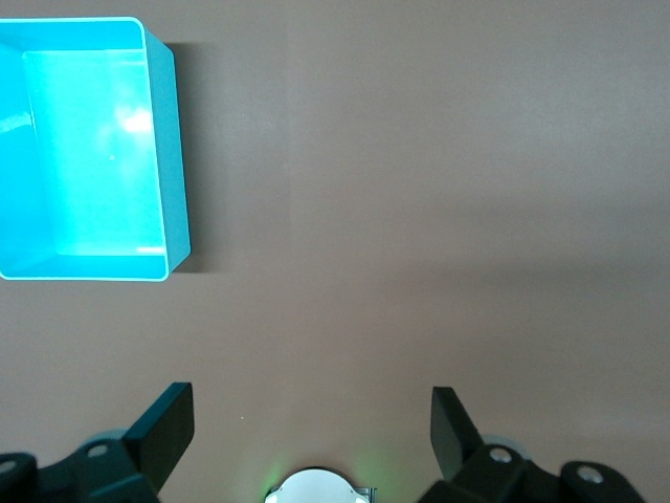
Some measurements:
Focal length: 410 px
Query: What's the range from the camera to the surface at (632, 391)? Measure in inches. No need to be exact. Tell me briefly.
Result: In this image, the depth of the surface at (632, 391) is roughly 26in.
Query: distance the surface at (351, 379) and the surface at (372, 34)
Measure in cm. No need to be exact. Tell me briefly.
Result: The distance of the surface at (351, 379) from the surface at (372, 34) is about 53cm.
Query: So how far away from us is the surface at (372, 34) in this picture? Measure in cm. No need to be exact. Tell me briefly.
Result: The surface at (372, 34) sits 55cm from the camera.
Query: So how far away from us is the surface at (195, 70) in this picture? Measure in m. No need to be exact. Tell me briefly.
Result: The depth of the surface at (195, 70) is 0.57m.
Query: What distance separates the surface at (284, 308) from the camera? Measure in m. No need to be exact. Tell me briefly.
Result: Seen from the camera, the surface at (284, 308) lies at a depth of 0.65m.
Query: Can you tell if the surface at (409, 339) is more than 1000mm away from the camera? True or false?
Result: false
